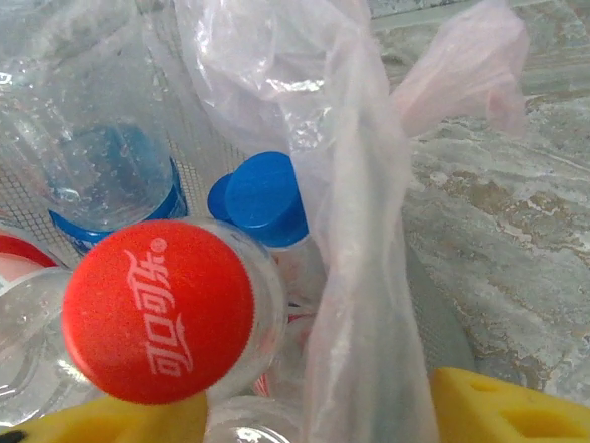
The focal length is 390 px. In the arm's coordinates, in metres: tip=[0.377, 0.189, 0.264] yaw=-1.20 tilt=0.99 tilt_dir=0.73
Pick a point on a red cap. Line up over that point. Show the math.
Red cap: pixel (158, 312)
Where the gripper would land: (319, 389)
Error right in the picture: about 0.003 m
Error up in the picture: about 0.007 m
Picture right, in the arm's axes = (cos(yaw), sin(yaw)) = (cos(-1.20), sin(-1.20)) = (0.362, -0.932)
Picture up, in the arm's axes = (-sin(yaw), cos(yaw)) = (0.932, 0.362)
Move = error right * picture right + error up * picture up = 0.003 * (0.362, -0.932) + 0.007 * (0.932, 0.362) = (0.008, 0.000) m
New position = tip + move = (0.377, 0.189) + (0.008, 0.000) = (0.385, 0.189) m
Length of the move = sqrt(0.008^2 + 0.000^2) = 0.008 m
Lined up already (within 0.02 m)? 0.008 < 0.02, so yes
